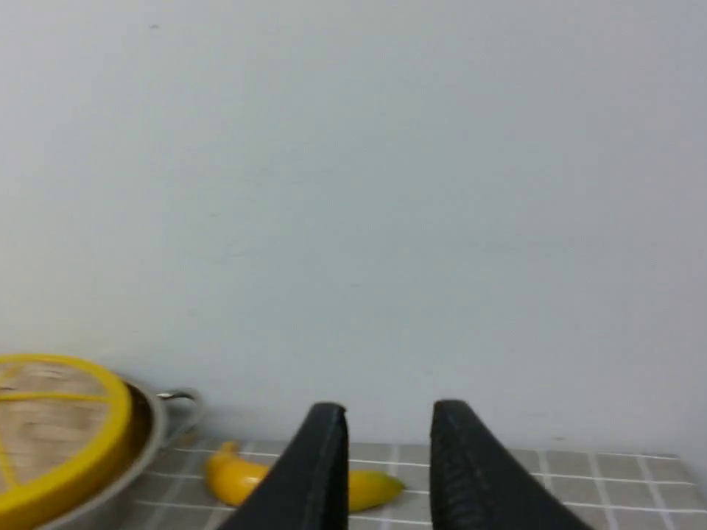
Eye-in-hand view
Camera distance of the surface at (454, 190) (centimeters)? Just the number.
56.7
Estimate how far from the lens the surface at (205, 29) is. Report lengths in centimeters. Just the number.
54.0
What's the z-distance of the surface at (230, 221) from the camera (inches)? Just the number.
23.3
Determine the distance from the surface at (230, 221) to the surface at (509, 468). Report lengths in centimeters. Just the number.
52.3
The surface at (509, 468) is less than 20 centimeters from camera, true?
yes
